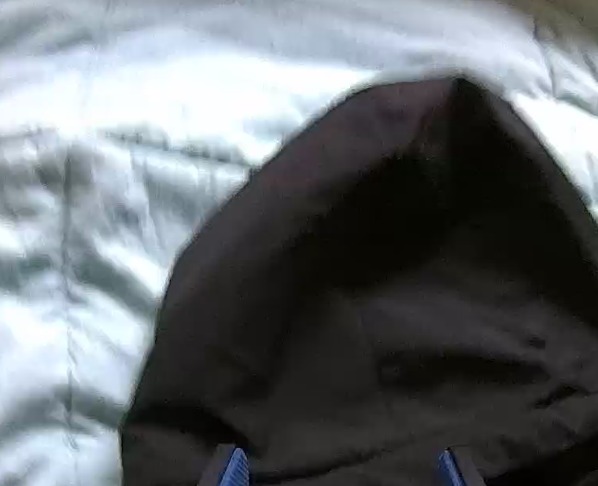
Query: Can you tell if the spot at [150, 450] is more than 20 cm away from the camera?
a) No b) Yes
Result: a)
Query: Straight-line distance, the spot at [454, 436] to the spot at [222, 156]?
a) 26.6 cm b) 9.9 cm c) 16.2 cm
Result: c)
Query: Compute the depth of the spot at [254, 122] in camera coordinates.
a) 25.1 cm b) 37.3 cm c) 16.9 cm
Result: a)
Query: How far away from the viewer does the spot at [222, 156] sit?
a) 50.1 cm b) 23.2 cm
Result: b)
